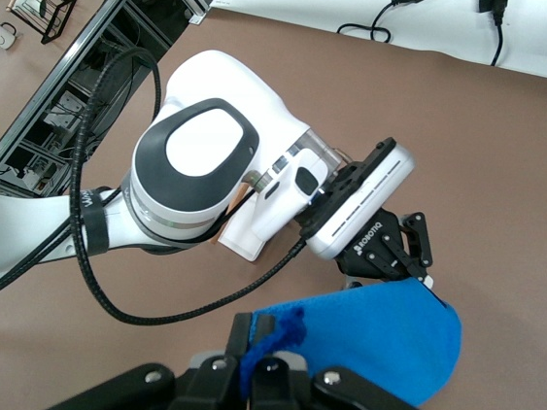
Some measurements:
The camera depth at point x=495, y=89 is 613 millimeters.
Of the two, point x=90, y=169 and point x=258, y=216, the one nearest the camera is point x=258, y=216.
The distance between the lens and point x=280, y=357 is 132 millimeters.
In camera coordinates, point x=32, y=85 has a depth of 1613 millimeters.
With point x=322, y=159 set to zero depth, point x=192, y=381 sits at -225 millimeters.
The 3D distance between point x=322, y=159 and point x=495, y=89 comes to 456 millimeters.
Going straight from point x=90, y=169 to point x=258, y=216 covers 942 millimeters.
